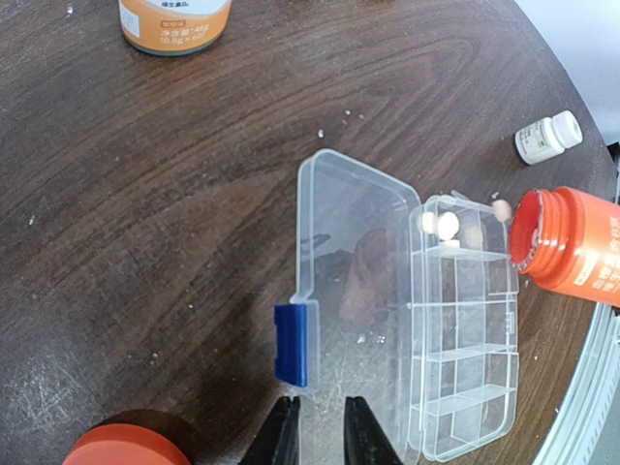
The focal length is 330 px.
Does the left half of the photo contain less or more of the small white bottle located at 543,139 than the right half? less
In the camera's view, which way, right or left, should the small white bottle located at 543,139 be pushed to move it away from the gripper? right
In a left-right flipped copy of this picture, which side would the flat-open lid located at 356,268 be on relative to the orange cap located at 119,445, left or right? left
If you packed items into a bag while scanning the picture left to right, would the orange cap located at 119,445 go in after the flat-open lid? no
